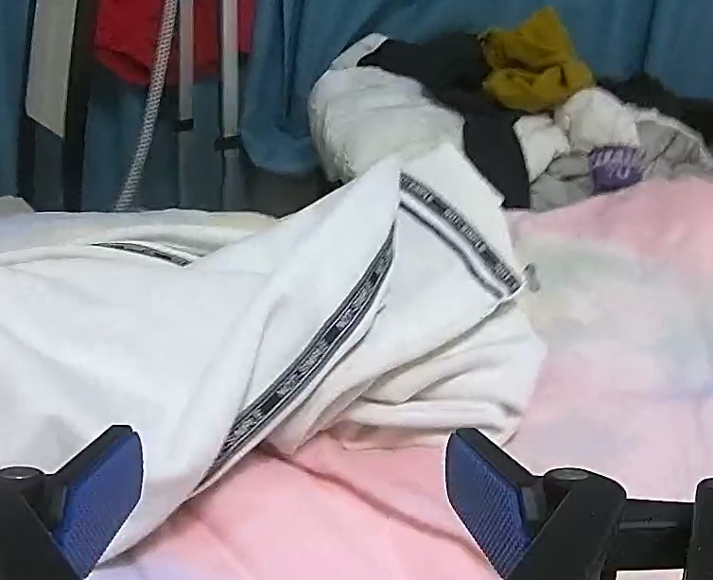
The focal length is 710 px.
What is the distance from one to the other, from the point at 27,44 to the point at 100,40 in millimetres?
191

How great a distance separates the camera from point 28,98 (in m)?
1.48

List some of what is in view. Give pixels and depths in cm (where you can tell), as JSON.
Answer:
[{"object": "white garment", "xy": [62, 332]}, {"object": "bedspread", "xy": [668, 417]}, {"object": "garment steamer", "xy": [229, 38], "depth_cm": 140.8}]

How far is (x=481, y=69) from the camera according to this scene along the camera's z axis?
1.46 m

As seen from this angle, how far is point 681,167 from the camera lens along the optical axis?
129.5 centimetres

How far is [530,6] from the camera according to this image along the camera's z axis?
164.5 cm

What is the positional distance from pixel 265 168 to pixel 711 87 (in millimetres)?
1238

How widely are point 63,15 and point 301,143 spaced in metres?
0.66

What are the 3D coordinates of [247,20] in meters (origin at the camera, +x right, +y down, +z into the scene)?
(-0.251, -0.637, 1.577)

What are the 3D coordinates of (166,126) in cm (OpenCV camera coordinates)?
(-45.7, -39.8, 164.8)

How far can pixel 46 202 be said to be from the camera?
152.9 centimetres

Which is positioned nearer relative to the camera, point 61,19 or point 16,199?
point 61,19

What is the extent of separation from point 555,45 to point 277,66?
674 mm

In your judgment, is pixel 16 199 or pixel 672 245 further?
pixel 16 199

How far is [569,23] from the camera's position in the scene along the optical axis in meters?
1.67

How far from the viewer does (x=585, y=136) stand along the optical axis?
126.7cm

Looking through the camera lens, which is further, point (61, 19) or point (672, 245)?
point (61, 19)

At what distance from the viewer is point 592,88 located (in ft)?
4.36
